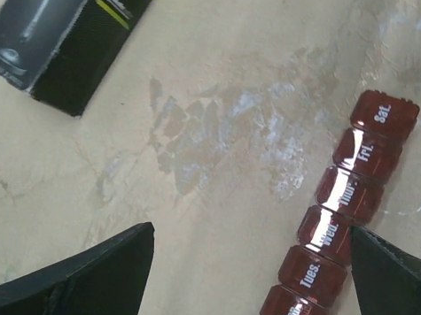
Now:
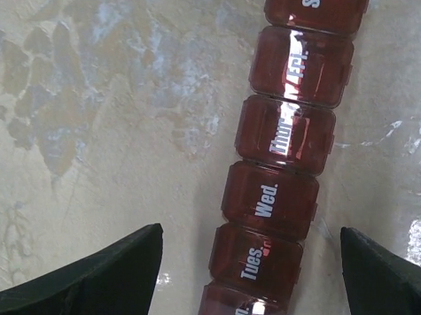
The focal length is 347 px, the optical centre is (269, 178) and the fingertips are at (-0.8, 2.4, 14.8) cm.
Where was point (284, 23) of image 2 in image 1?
[360, 127]
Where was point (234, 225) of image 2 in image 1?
[303, 246]
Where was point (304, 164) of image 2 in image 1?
[358, 214]
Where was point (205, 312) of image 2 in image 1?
[267, 306]
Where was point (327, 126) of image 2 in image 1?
[377, 194]
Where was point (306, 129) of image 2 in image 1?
[363, 194]
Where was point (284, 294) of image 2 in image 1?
[328, 302]
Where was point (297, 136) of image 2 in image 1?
[357, 197]
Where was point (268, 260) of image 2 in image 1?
[322, 275]
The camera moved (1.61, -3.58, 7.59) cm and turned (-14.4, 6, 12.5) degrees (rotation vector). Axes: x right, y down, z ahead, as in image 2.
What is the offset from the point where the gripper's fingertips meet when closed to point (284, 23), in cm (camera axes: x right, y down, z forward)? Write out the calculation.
In image 1: (360, 127)
Lens distortion: small
Without the rotation = (360, 127) rotated by (14.4, -6, -12.5) degrees = (304, 19)
Parallax in x = 304 - 284 = 20 px
Pixels from centre = 304 - 269 = 35 px
Depth = (focal length * move right - pixels from centre * move ahead) / parallax = (347 * 1.61 - 35 * 7.59) / 20 = (558.67 - 265.65) / 20 = 293.02 / 20 = 14.7 cm
Right of the camera = (x - centre x) * depth / focal length = (284 - 269) * 14.7 / 347 = 0.6 cm
Down from the camera = (y - centre y) * depth / focal length = (23 - 178) * 14.7 / 347 = -6.6 cm
Offset = (right, down, depth) - fingertips = (0.6, -6.6, 14.7) - (-0.8, 2.4, 14.8) = (1.4, -9.0, -0.1) cm
Would the fingertips close on that exact spot? no
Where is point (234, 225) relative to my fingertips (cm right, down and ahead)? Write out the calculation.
In image 1: (303, 246)
Lens distortion: small
Without the rotation = (303, 246) rotated by (14.4, -6, -12.5) degrees = (271, 154)
Parallax in y = 154 - 225 = -71 px
Pixels from centre = 154 - 178 = -24 px
Depth = (focal length * move down - pixels from centre * move ahead) / parallax = (347 * (-3.58) - (-24) * 7.59) / (-71) = (-1242.26 - (-182.16)) / (-71) = -1060.1 / (-71) = 14.9 cm
Right of the camera = (x - centre x) * depth / focal length = (234 - 269) * 14.9 / 347 = -1.5 cm
Down from the camera = (y - centre y) * depth / focal length = (225 - 178) * 14.9 / 347 = 2.0 cm
Offset = (right, down, depth) - fingertips = (-1.5, 2.0, 14.9) - (-0.8, 2.4, 14.8) = (-0.7, -0.4, 0.1) cm
Would the fingertips close on that exact spot? yes
